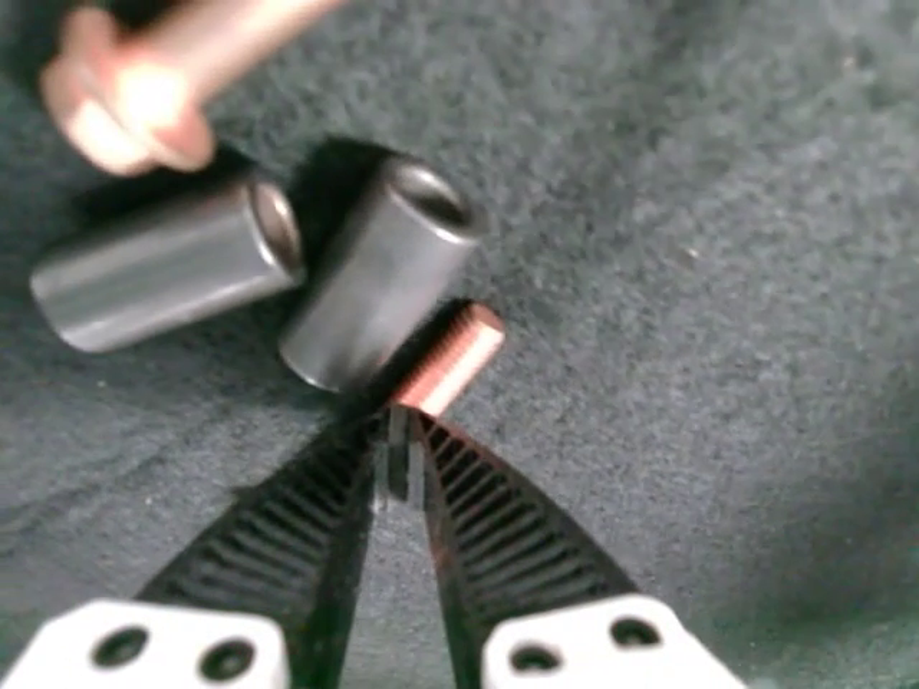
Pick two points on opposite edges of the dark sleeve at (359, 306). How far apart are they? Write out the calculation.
Real size ~ 3.8 cm
Edge pixels: (307, 382), (446, 181)
Size in the image = sqrt((446 - 307)**2 + (382 - 181)**2) = 244 px
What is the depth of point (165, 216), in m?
0.086
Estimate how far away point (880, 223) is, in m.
0.103
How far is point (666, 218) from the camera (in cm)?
10.0
